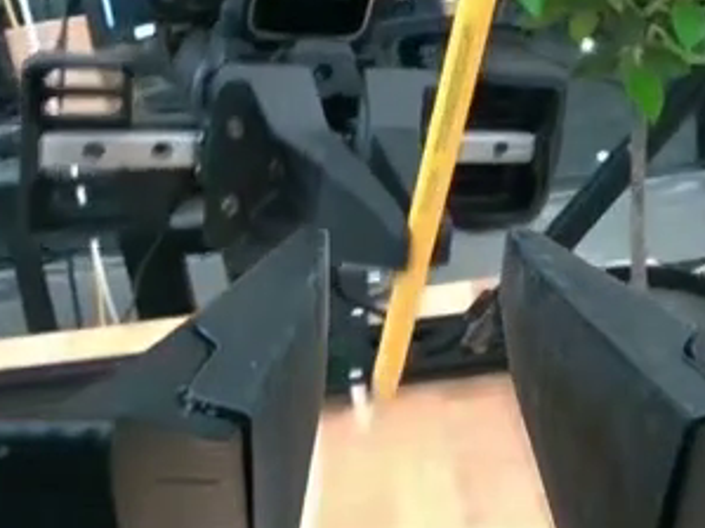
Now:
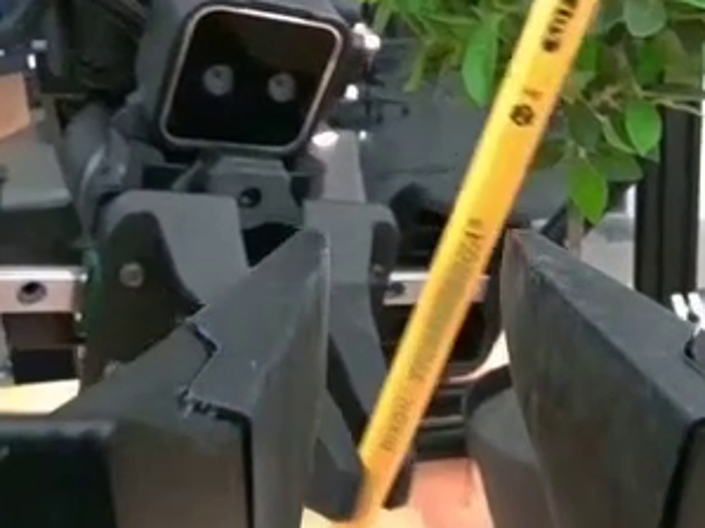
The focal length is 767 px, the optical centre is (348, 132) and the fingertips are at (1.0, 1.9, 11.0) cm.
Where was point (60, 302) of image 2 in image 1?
[183, 158]
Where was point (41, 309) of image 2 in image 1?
[170, 164]
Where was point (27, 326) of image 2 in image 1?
[159, 180]
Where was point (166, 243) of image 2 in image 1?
[259, 104]
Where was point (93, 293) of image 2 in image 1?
[207, 149]
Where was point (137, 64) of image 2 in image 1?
out of view
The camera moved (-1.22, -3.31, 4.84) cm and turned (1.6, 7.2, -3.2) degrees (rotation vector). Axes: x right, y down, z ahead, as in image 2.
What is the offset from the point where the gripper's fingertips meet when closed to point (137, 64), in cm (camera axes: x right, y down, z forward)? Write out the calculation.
Same point in image 1: out of view, so can't triangulate
Depth by eye ≈ 21.9 cm
Right of the camera = (x - centre x) × depth / focal length = (137 - 348) × 21.9 / 767 = -6.0 cm
Down from the camera = (y - centre y) × depth / focal length = (64 - 132) × 21.9 / 767 = -1.9 cm
From the fingertips = (right, down, depth) - fingertips = (-6.0, -1.9, 21.9) - (1.0, 1.9, 11.0) = (-7.0, -3.8, 10.9) cm
Is that point where the fingertips would close? no
